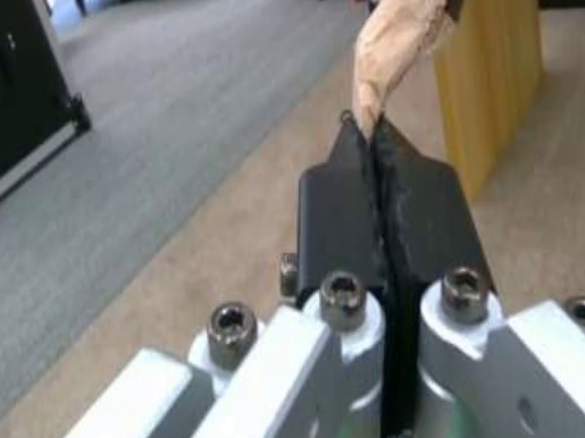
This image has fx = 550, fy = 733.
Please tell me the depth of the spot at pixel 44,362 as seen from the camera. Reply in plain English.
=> The z-distance from the camera to the spot at pixel 44,362 is 1.004 meters.
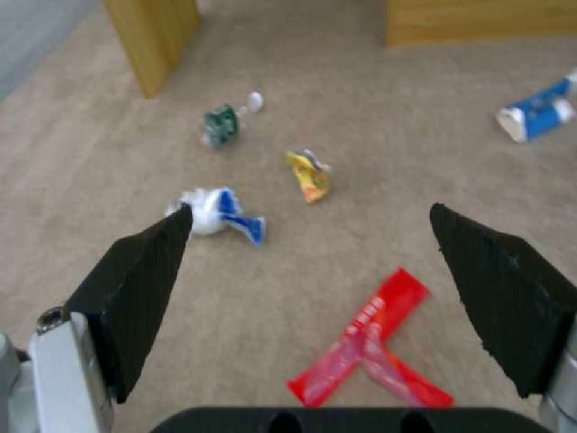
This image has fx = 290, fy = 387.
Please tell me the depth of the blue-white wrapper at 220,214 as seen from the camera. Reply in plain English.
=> The z-distance from the camera to the blue-white wrapper at 220,214 is 0.502 meters.
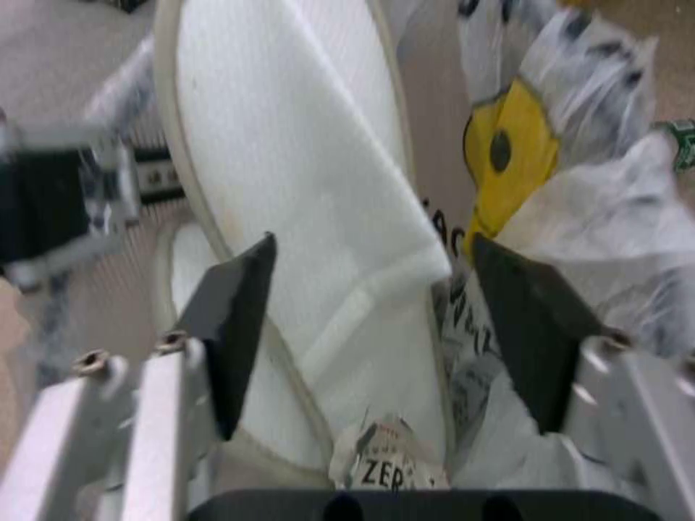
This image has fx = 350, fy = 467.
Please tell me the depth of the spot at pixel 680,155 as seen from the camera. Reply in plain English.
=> The z-distance from the camera to the spot at pixel 680,155 is 0.478 meters.
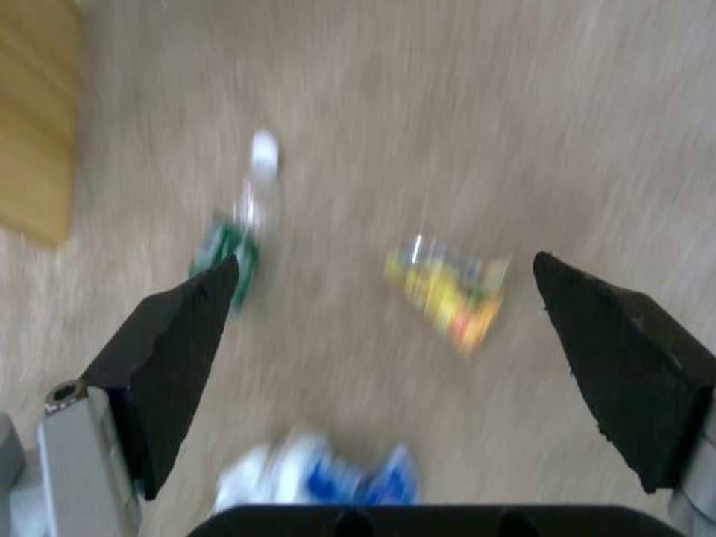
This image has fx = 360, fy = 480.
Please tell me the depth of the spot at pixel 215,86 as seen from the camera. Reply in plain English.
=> The z-distance from the camera to the spot at pixel 215,86 is 0.496 meters.
